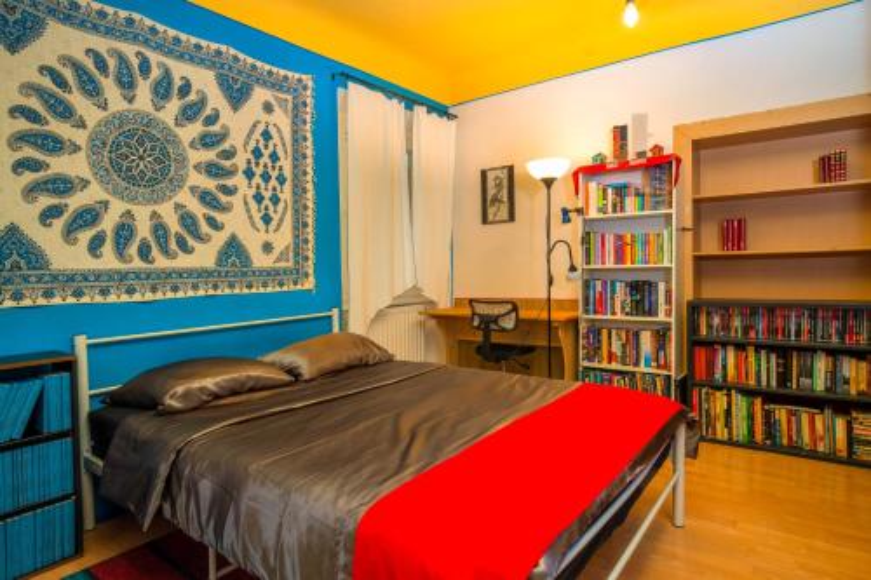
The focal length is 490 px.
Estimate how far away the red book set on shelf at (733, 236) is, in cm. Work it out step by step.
Opposite edges: (733, 217), (733, 251)
Physical size: about 22.1 cm
Size in pixels = 251 - 217 = 34 px
Depth = focal length * physical size / size in pixels = 490 * 22.1 / 34 = 318.5 cm
